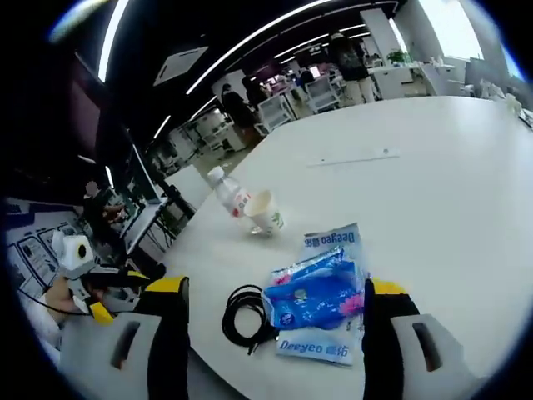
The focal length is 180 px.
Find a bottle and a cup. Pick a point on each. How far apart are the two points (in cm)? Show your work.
Bottle: pixel (231, 195), depth ≈ 35.9 cm
Cup: pixel (261, 210), depth ≈ 33.6 cm
Gap across the image ≈ 7.1 cm
Depth gap = 35.9 - 33.6 = 2.3 cm
Distance = sqrt(gap across the image^2 + depth gap^2) = sqrt(7.1^2 + 2.3^2) = 7.5 cm
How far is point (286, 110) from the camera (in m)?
2.82
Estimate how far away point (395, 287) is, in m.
0.08
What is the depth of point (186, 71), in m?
2.55
